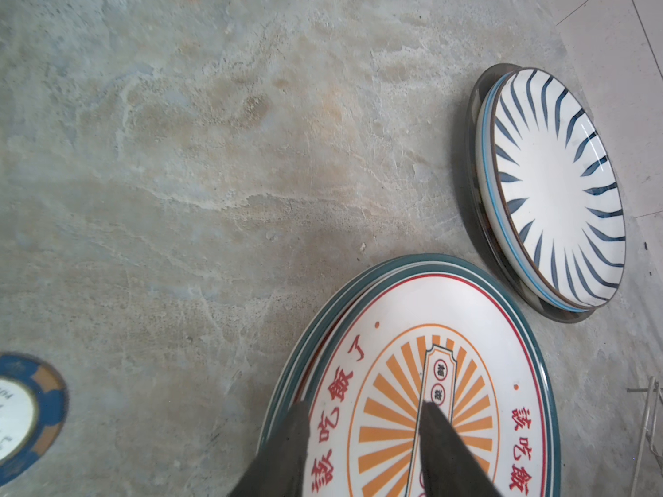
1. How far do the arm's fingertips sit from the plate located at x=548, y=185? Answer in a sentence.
The distance from the fingertips to the plate located at x=548, y=185 is 24.9 cm.
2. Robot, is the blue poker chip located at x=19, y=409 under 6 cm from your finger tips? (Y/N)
N.
